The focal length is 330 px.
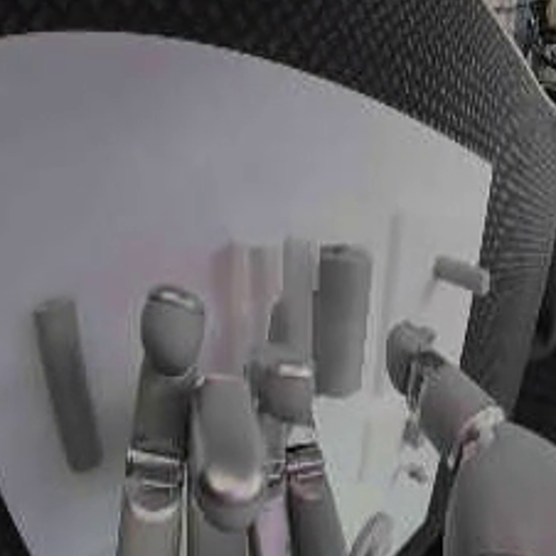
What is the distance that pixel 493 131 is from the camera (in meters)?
0.28

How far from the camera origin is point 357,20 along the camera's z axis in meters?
0.17

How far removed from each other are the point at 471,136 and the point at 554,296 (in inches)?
50.01

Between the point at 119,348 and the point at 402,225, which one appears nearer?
the point at 119,348

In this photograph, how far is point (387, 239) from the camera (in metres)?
0.21

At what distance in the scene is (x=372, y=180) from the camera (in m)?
0.19

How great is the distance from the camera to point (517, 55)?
0.29 m

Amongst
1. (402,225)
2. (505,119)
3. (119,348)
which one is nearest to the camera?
(119,348)

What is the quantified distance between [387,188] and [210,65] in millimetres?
119

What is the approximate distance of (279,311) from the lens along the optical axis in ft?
0.54

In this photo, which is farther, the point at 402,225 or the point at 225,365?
the point at 402,225

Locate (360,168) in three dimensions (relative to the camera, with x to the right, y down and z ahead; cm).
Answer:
(4.4, -5.1, 18.3)

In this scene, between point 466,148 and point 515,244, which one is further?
point 515,244

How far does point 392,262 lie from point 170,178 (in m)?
0.14

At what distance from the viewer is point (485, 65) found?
0.830 feet

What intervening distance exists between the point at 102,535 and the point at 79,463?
4.2 centimetres

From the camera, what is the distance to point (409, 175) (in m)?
0.21

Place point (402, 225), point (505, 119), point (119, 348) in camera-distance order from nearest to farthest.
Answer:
point (119, 348)
point (402, 225)
point (505, 119)

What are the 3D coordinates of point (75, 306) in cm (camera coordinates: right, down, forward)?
(-6.8, 0.4, 10.2)

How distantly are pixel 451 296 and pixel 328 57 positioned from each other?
20.4 cm

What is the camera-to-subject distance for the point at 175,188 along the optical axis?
130mm

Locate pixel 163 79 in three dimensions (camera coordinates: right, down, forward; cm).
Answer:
(-4.5, -6.1, 12.0)

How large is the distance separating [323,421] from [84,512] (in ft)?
0.47
